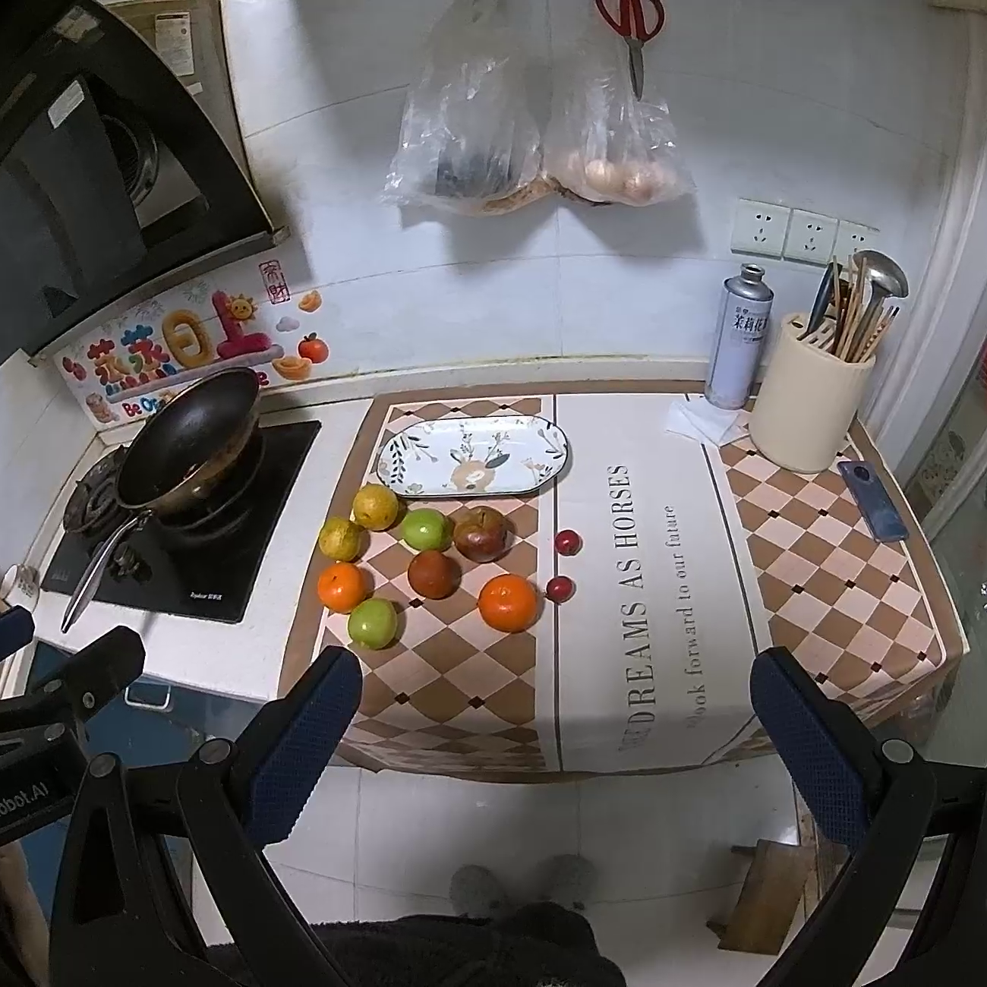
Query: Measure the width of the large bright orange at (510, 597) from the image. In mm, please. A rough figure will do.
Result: 65 mm
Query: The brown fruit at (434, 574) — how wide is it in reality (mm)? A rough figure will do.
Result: 59 mm
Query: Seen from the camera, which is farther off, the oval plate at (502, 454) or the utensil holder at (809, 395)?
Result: the oval plate
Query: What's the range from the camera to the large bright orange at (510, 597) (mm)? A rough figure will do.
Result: 489 mm
